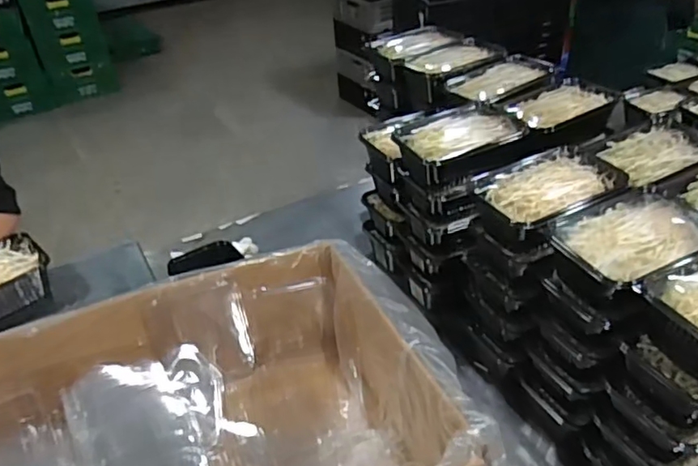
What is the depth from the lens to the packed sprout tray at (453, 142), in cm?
88.6
